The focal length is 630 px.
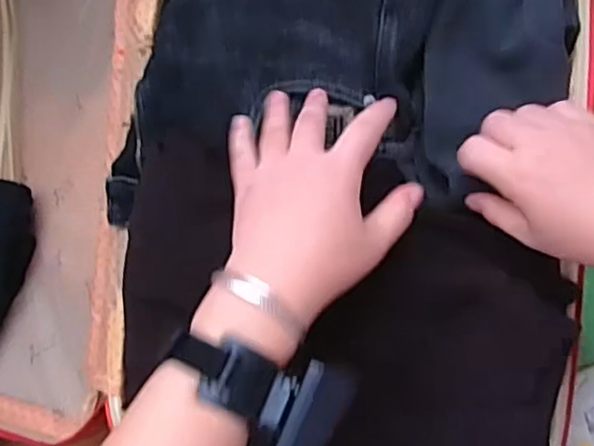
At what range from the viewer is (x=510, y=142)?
40.3 centimetres

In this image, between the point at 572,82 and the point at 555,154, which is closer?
the point at 555,154

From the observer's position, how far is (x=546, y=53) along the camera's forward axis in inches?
19.24

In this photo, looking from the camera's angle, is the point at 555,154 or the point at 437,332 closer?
the point at 555,154

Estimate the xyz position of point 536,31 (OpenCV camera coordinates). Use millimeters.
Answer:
(184, -147, 487)

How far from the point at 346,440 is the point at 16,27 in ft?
1.726

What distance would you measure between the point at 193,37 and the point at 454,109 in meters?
0.207

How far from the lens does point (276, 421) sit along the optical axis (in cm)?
34.3

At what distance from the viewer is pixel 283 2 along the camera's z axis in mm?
480

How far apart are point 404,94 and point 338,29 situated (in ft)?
0.233

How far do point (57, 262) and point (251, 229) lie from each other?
33.0 cm

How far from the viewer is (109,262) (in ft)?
1.724

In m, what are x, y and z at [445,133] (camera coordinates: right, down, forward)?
(0.111, -0.068, 0.479)

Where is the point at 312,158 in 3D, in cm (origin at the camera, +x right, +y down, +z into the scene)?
(0.9, -4.0, 39.2)

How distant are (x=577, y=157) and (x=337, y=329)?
0.200m

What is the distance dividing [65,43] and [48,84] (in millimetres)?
51

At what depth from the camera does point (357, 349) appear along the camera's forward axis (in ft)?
1.541

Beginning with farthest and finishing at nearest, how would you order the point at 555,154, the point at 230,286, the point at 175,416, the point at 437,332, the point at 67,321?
the point at 67,321
the point at 437,332
the point at 555,154
the point at 230,286
the point at 175,416

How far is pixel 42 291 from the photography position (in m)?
0.636

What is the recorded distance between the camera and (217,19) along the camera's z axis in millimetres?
475

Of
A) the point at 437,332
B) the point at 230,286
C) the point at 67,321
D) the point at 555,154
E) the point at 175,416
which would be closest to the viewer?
the point at 175,416

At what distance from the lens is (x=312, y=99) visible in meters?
0.436

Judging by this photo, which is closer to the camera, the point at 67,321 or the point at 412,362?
the point at 412,362
